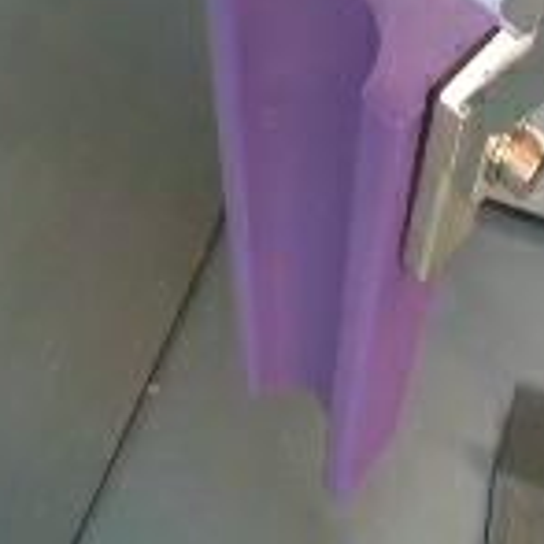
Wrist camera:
> Please verify whether the lens is less than 20cm from the spot at column 20, row 453.
Nope
> Please verify whether the lens is less than 50cm from the spot at column 105, row 223.
Yep
> Please verify whether the lens is less than 50cm from the spot at column 9, row 401.
Yep
> Please verify whether the lens is less than 80cm from the spot at column 194, row 357.
Yep
> Please verify whether the lens is less than 80cm from the spot at column 68, row 286.
Yep
> Please verify whether the lens is less than 60cm from the spot at column 75, row 183.
Yep
